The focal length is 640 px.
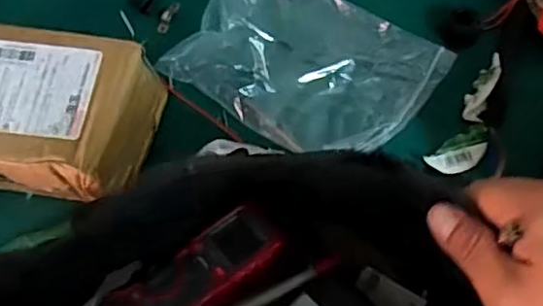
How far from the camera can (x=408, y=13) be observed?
0.609 meters

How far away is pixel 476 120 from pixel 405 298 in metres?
0.180

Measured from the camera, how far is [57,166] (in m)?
0.474

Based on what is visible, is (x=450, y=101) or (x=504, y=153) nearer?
(x=504, y=153)

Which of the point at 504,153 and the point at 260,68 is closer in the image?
the point at 504,153

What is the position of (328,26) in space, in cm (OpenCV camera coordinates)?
(5.3, -11.7, 58.3)

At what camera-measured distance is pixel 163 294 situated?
46.2 centimetres

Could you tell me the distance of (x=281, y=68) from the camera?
58.6cm

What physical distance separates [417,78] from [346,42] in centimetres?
7.3

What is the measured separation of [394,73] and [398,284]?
0.644 feet

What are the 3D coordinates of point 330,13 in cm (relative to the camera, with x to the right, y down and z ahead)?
(5.5, -13.0, 58.1)

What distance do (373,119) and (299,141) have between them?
68mm

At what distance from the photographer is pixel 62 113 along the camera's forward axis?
48.4 cm

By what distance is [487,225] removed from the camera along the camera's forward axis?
11.72 inches

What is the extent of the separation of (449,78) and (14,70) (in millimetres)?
364

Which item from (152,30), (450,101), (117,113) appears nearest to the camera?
(117,113)

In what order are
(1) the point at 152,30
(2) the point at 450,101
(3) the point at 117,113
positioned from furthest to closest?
(1) the point at 152,30
(2) the point at 450,101
(3) the point at 117,113

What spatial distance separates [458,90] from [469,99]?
0.51 inches

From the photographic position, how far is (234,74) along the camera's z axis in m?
0.566

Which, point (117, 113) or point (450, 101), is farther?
point (450, 101)

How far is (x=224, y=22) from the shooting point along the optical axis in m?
0.581

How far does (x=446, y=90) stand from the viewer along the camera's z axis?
563mm

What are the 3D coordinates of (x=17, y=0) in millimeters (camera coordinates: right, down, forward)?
(-251, -152, 637)
